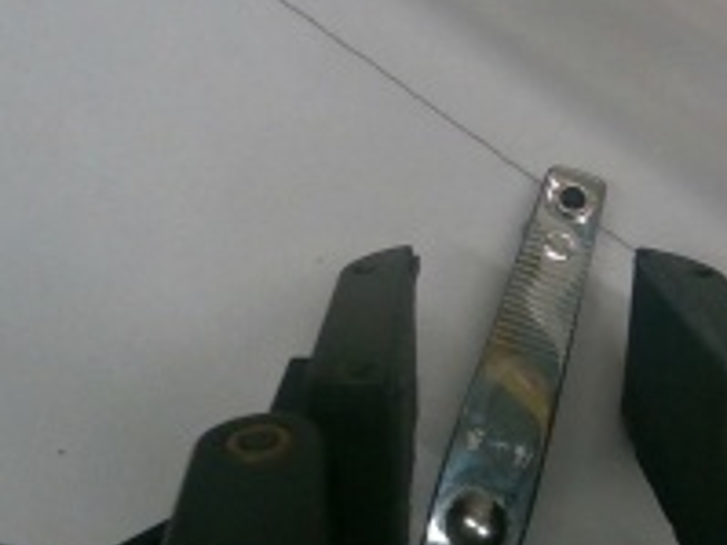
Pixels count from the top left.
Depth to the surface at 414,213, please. approximately 11.9 cm
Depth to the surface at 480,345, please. approximately 11.3 cm
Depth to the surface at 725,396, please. approximately 6.8 cm
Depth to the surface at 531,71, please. approximately 12.2 cm
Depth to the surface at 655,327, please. approximately 8.3 cm
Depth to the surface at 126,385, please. approximately 11.7 cm
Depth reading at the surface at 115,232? approximately 12.4 cm
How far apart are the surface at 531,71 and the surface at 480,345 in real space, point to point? approximately 4.4 cm
